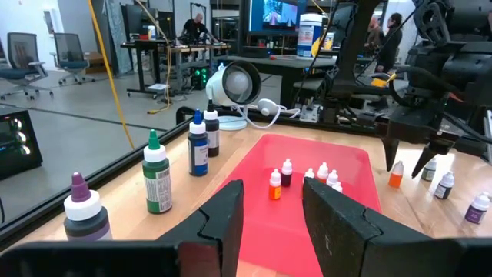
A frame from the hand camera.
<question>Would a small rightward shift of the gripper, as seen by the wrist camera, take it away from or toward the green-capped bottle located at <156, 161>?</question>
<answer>Away from</answer>
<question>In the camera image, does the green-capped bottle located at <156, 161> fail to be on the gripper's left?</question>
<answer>No</answer>
